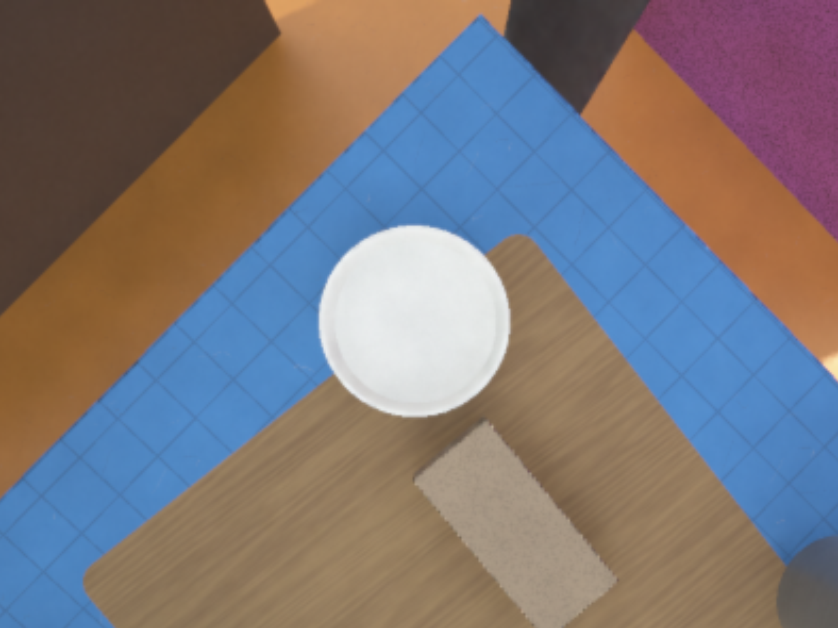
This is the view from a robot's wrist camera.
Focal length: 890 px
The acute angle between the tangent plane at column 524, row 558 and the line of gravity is 90 deg.
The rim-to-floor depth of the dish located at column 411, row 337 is 0.6 inches.
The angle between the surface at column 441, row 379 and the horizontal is 0 deg.
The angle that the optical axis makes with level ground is 87 deg.
